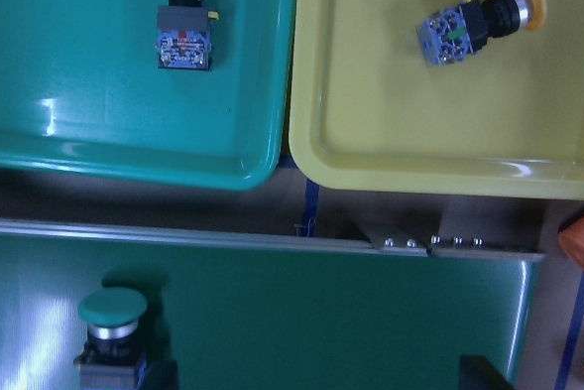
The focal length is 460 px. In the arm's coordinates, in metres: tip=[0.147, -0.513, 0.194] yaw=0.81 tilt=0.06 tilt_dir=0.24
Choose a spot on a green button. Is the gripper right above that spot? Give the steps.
Green button: at (111, 306)
Spot straight below the gripper: (289, 264)
Gap right in the picture: about -0.107 m
Gap up in the picture: about -0.018 m
Picture right, in the arm's axes = (cos(yaw), sin(yaw)) = (cos(0.81), sin(0.81)) = (0.689, 0.724)
Picture up, in the arm's axes = (-sin(yaw), cos(yaw)) = (-0.724, 0.689)
Move = gap right * picture right + gap up * picture up = -0.107 * (0.689, 0.724) + (-0.018) * (-0.724, 0.689) = (-0.061, -0.090) m
New position = tip + move = (0.147, -0.513) + (-0.061, -0.090) = (0.086, -0.603) m
Distance to move = sqrt((-0.061)^2 + (-0.090)^2) = 0.109 m
Lined up (within 0.02 m)? 0.109 >= 0.02, so no
